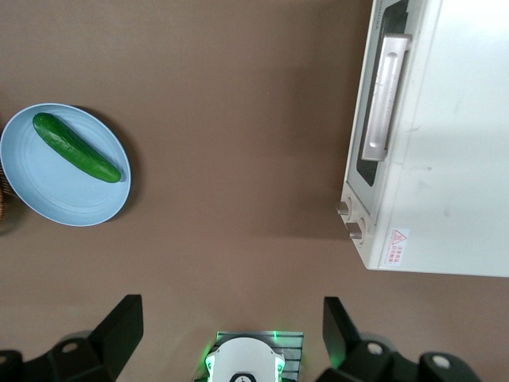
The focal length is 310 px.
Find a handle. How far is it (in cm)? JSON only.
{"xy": [383, 95], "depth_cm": 32.8}
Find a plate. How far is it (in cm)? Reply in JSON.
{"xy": [64, 167], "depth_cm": 55.4}
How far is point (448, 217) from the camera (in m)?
0.363
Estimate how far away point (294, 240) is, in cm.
61.5
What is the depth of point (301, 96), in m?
0.510
